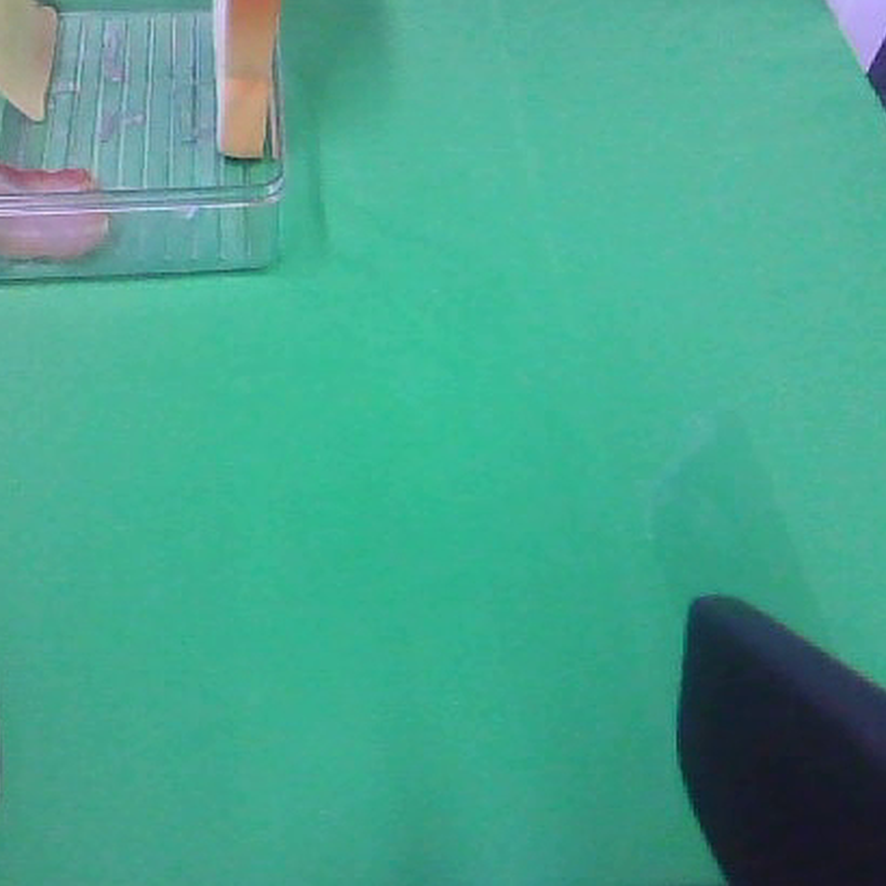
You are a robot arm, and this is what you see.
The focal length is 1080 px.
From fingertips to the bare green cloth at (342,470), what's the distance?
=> 268 millimeters away.
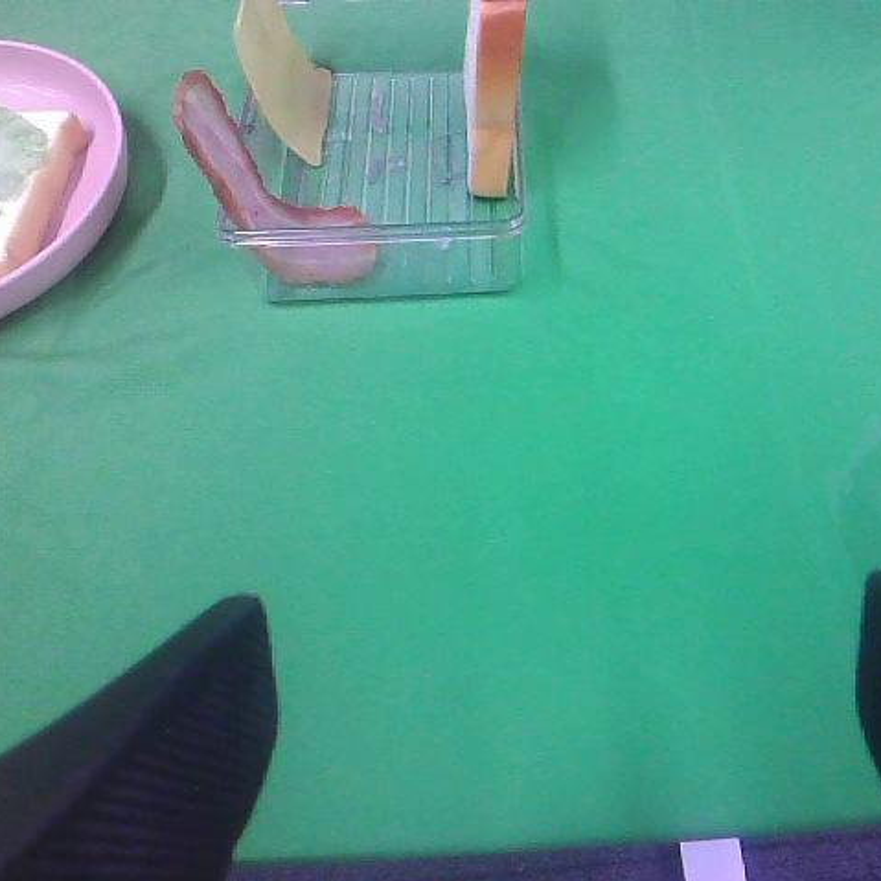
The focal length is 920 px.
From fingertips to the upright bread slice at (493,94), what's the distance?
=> 345 millimeters away.
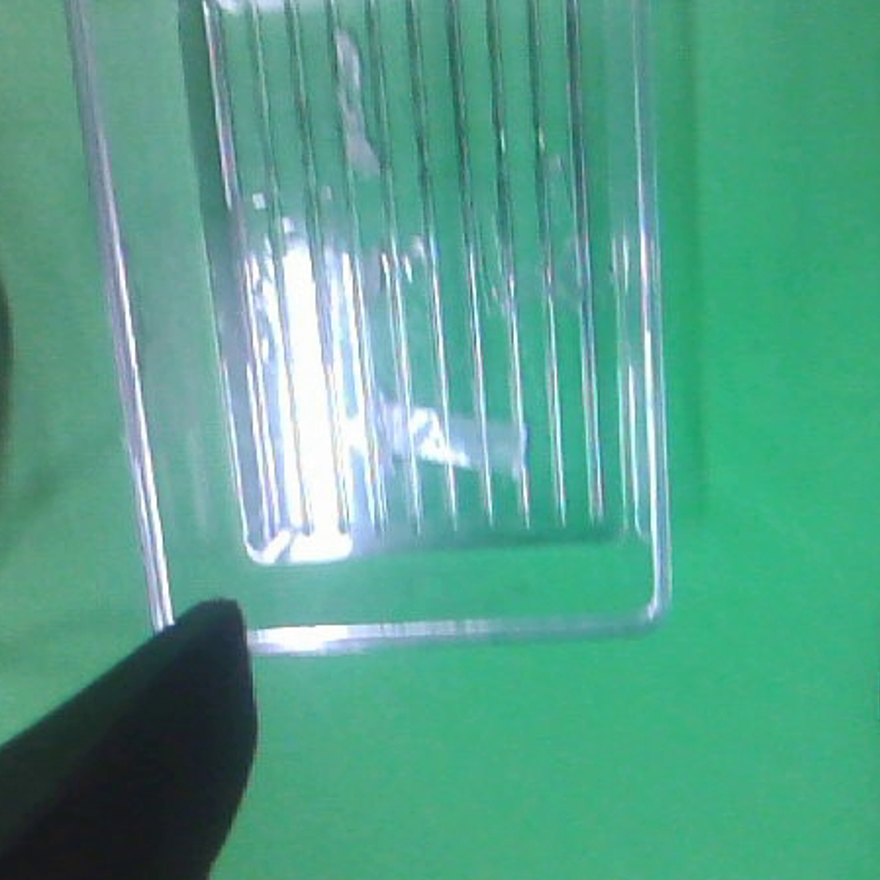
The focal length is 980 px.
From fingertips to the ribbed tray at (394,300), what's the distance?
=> 188 millimeters away.
